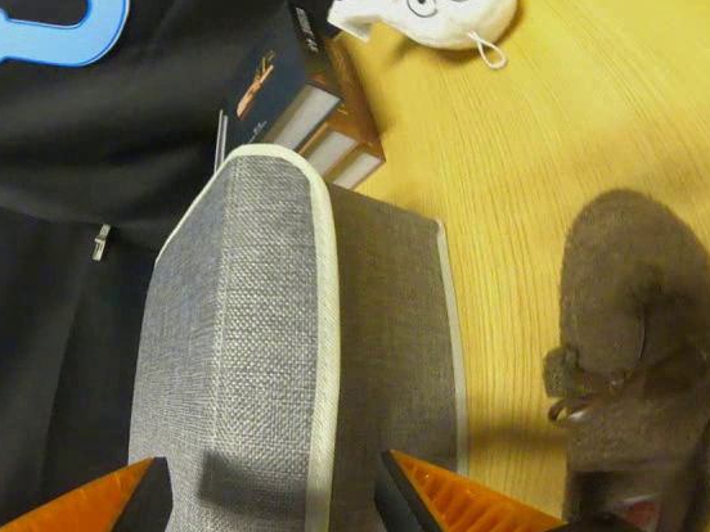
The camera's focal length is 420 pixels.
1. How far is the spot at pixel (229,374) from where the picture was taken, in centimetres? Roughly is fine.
~16 cm
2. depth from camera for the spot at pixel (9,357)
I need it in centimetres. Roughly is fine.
~74 cm
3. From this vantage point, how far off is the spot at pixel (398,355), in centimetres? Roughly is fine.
~24 cm
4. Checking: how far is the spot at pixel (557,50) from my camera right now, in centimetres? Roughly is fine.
~26 cm
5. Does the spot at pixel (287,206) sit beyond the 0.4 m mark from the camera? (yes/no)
no
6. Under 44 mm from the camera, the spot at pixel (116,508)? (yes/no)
no
